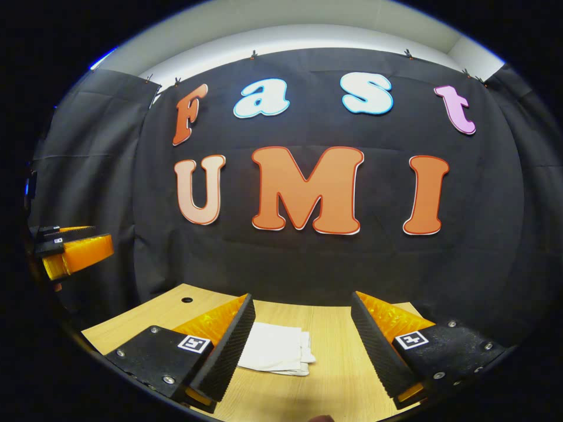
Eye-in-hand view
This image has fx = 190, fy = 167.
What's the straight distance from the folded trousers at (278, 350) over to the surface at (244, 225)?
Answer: 48.5 centimetres.
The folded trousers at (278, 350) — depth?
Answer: 38.5 centimetres.
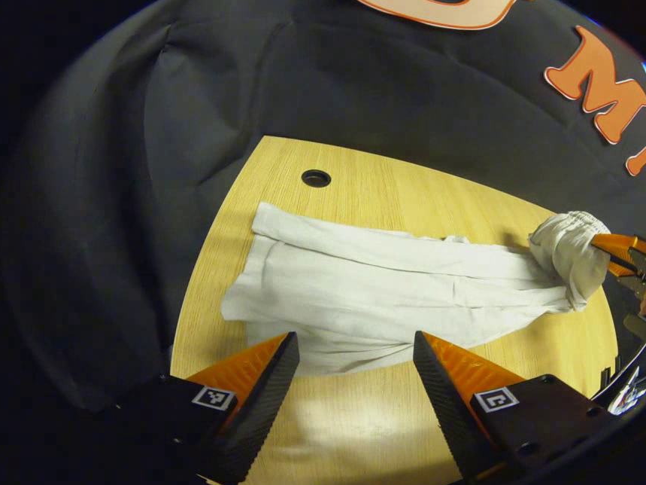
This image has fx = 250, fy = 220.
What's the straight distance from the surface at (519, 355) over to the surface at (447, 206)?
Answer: 38.2 centimetres.
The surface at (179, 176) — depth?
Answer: 39.3 centimetres.
